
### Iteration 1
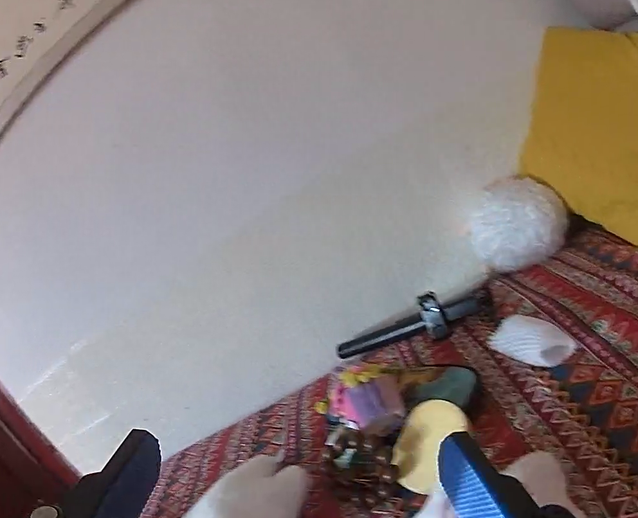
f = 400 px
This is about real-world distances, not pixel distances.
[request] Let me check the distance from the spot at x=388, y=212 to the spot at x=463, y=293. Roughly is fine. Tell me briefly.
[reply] Around 20 centimeters, point to point.
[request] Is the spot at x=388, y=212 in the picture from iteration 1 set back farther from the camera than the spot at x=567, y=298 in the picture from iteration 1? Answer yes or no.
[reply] Yes
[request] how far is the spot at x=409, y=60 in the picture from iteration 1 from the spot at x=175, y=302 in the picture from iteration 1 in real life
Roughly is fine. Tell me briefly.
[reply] Just about 59 centimeters.

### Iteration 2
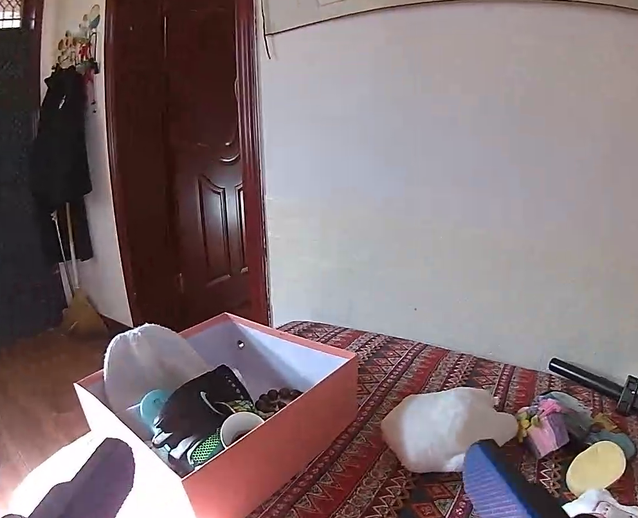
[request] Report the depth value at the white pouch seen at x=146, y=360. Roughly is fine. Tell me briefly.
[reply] Close to 51 centimeters.
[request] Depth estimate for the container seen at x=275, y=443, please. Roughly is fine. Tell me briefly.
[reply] About 41 centimeters.
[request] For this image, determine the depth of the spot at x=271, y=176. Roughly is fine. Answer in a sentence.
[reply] Its depth is about 106 centimeters.
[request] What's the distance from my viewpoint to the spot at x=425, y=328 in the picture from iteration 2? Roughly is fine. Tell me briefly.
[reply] Roughly 90 centimeters.
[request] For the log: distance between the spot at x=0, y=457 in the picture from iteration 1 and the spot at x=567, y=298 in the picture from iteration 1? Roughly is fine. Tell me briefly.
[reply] Looks like 194 centimeters.
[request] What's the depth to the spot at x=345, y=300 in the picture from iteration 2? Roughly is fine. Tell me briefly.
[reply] Depth: 101 centimeters.
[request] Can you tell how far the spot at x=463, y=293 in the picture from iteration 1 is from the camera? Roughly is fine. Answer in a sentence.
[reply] It's roughly 69 centimeters from the lens.
